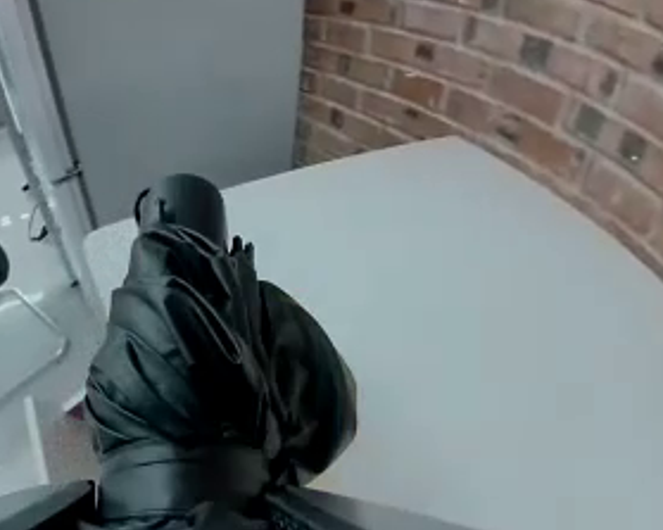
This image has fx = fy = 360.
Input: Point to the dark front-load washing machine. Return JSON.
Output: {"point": null}
Input: does the camera sit more than 30 cm from the spot at pixel x=341, y=67
Return JSON.
Output: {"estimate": true}
